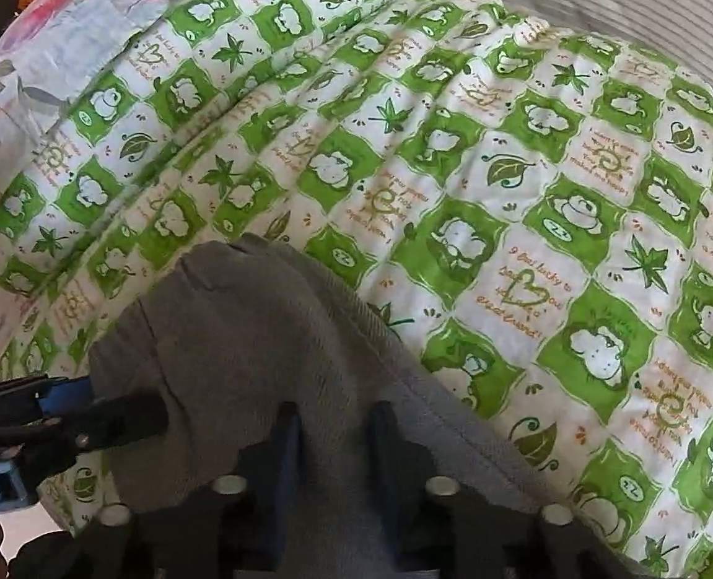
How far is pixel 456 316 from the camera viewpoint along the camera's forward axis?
14.8 cm

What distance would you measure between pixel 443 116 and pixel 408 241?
8.2cm

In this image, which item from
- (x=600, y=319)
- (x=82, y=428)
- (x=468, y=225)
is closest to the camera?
(x=82, y=428)

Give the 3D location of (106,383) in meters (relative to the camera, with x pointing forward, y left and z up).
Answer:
(0.150, 0.119, -0.043)

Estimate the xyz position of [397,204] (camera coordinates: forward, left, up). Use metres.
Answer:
(0.178, -0.020, 0.040)

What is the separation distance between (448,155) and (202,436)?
0.169 meters

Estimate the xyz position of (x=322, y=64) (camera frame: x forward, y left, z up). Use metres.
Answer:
(0.249, 0.023, 0.169)

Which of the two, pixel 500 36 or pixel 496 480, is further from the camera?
pixel 500 36

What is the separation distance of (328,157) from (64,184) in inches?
7.38

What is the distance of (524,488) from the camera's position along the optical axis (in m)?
0.104

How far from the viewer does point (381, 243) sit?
172 millimetres

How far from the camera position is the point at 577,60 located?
180 millimetres

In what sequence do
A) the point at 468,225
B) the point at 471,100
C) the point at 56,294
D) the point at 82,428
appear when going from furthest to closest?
the point at 56,294 → the point at 471,100 → the point at 468,225 → the point at 82,428

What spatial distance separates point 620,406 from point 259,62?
0.303m

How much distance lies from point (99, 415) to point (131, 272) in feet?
0.370

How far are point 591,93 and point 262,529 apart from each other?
251 mm

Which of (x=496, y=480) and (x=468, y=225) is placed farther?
(x=468, y=225)

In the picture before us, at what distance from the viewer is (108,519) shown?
0.055m

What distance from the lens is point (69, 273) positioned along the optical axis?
227mm

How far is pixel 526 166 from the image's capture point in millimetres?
165

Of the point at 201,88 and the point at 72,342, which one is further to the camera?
the point at 201,88

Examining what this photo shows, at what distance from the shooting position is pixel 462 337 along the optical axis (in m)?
0.144

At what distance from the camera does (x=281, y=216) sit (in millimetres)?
196
